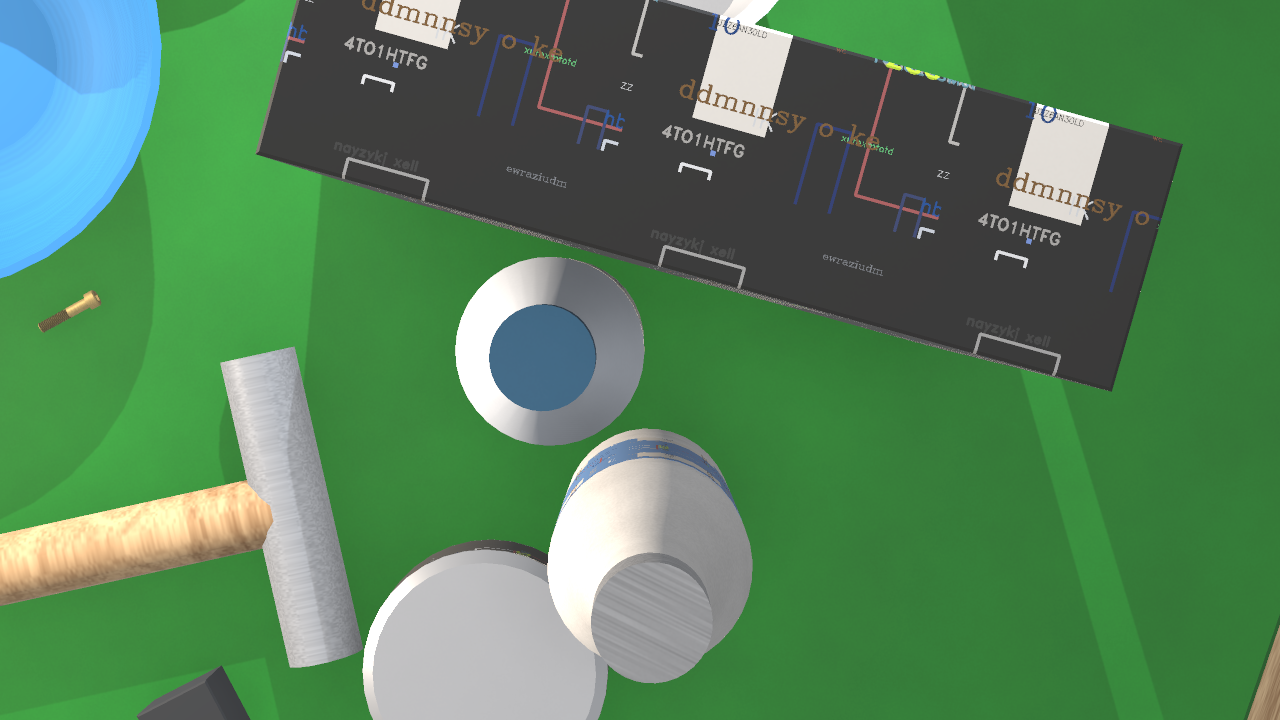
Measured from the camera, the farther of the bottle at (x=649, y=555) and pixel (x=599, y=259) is pixel (x=599, y=259).
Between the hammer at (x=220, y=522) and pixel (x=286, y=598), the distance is 3.5 cm.
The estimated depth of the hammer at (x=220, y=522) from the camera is 69.9 cm.
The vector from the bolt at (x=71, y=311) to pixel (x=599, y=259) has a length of 18.9 cm.
